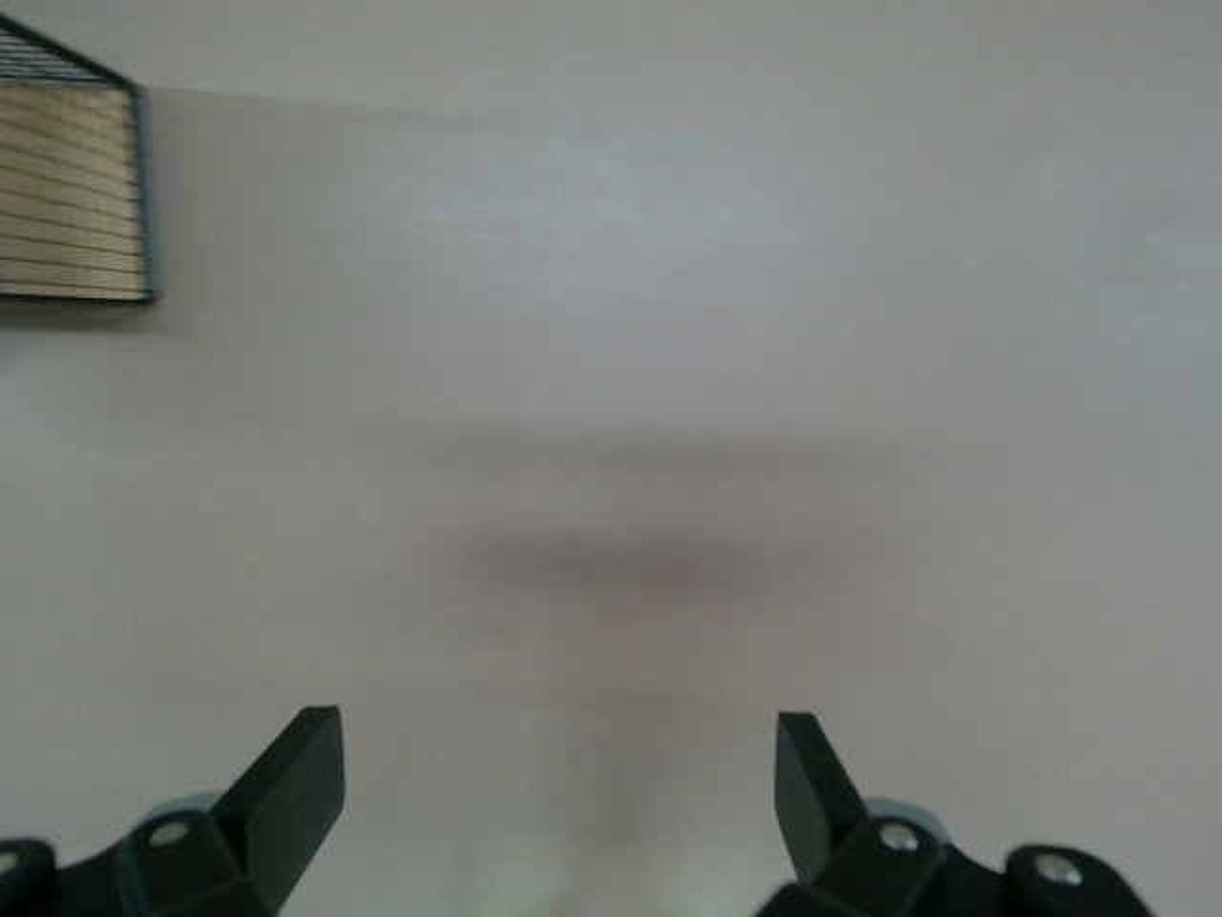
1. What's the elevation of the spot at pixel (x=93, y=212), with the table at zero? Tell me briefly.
Its height is 5.2 centimeters.
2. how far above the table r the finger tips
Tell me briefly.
I'd estimate 42.8 centimeters.
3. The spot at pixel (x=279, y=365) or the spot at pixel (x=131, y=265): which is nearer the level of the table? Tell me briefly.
The spot at pixel (x=279, y=365) is lower.
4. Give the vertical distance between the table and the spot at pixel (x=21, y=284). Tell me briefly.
It's 10.6 centimeters up.
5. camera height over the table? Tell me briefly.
It's 57.7 centimeters up.
